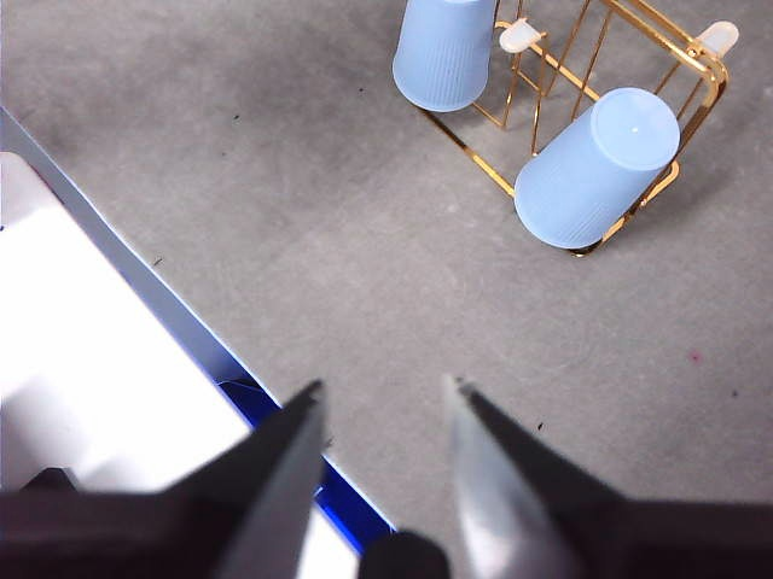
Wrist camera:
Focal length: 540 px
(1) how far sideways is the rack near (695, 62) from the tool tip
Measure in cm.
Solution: Right by 17.5 centimetres.
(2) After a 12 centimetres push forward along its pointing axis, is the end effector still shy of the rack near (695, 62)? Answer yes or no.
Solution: Yes.
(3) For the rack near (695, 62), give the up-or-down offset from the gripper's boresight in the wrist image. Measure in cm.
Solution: Up by 8.0 centimetres.
